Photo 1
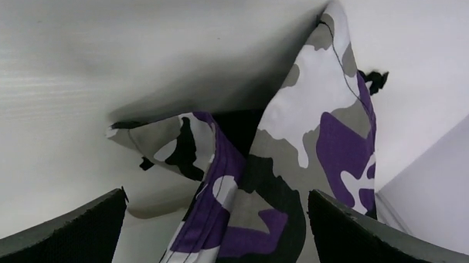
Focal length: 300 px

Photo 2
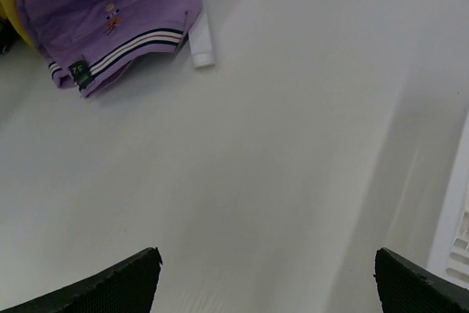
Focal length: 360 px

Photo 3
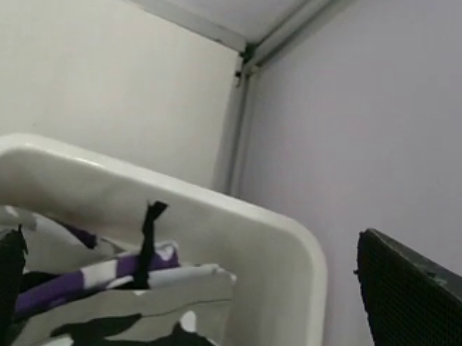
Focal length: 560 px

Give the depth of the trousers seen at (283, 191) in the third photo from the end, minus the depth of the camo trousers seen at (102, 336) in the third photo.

-12.4 centimetres

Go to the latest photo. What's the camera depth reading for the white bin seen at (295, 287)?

44.3 centimetres

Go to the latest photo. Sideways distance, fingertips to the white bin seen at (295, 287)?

8.0 centimetres right

